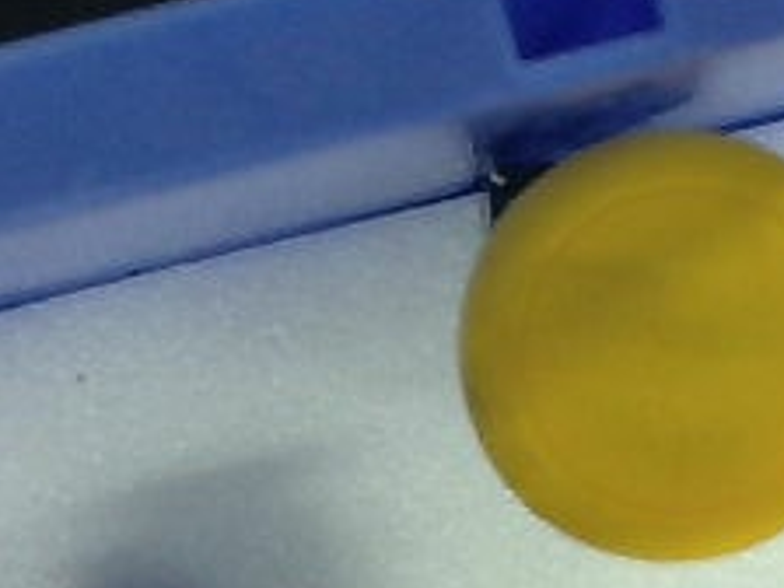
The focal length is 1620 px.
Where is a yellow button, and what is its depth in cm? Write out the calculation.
Pixel: (673, 323)
Endpoints: (675, 134), (675, 558)
Apparent span = 558 - 134 = 424 px
Physical span ≈ 4.0 cm
Depth = focal length × physical span / apparent span = 1620 × 4.0 / 424 = 15.3 cm
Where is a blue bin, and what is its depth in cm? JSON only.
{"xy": [316, 120], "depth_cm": 10.7}
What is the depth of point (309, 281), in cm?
21.7
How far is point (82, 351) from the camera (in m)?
0.215
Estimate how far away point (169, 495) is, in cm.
21.8
